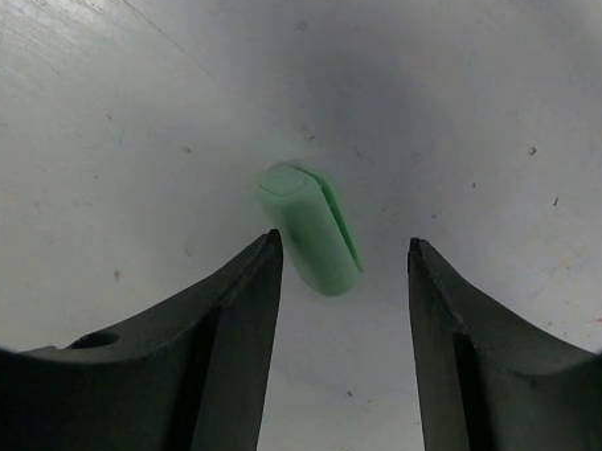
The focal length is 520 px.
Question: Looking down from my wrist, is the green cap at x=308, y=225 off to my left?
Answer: Yes.

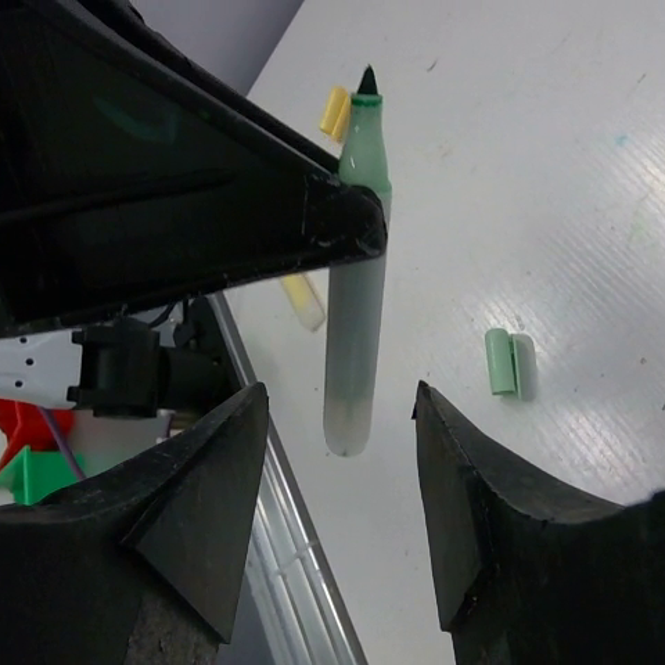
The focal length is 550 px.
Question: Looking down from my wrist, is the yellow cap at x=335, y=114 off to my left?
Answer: Yes.

